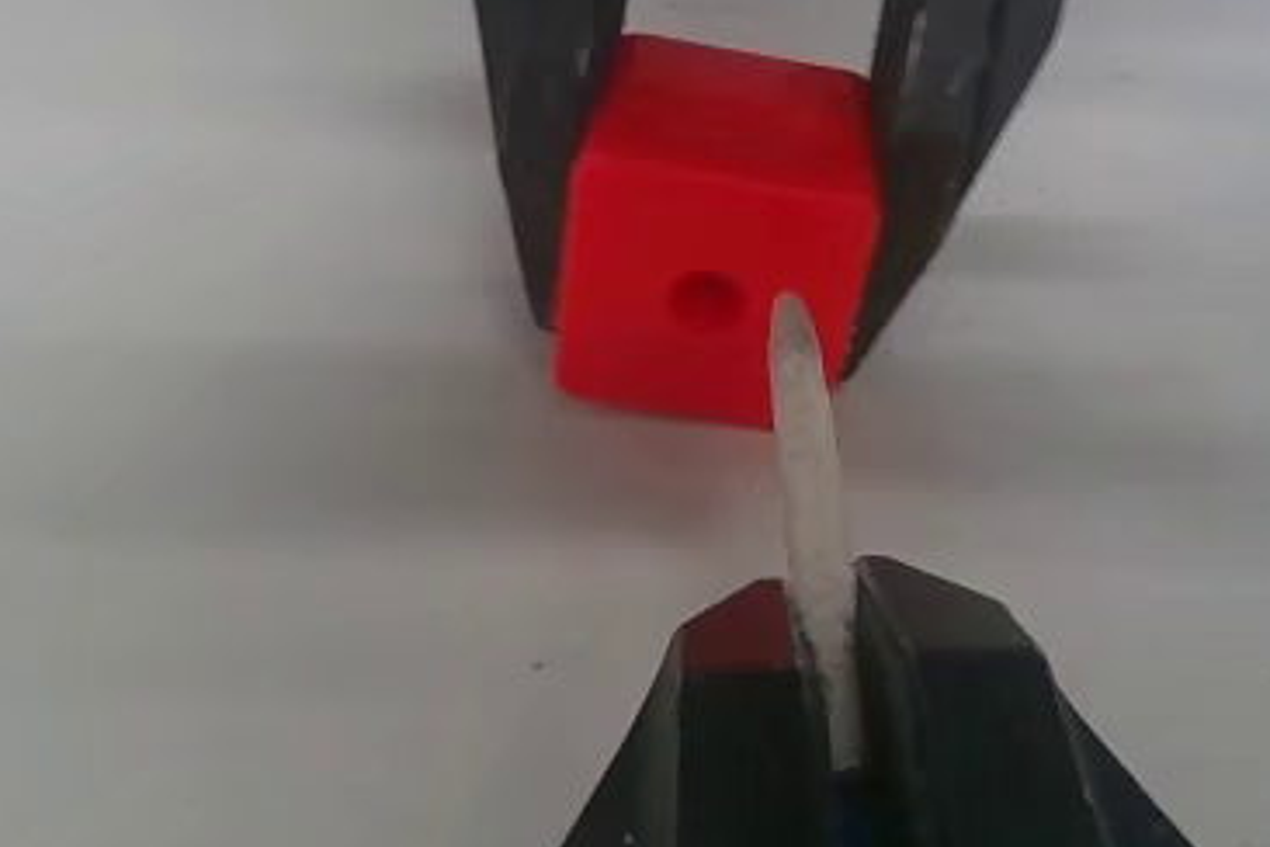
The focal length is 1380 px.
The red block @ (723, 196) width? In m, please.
Roughly 0.027 meters

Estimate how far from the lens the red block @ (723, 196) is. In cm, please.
Roughly 11.7 centimeters

